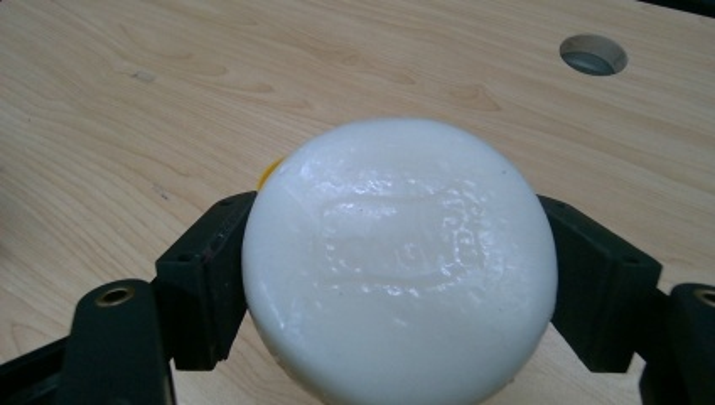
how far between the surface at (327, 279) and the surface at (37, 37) ~17.4 inches
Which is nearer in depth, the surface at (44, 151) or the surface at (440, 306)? The surface at (440, 306) is closer to the camera.
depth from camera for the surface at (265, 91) Somewhere near 11.5 inches.
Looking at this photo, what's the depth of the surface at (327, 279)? I'd estimate 2.7 inches.
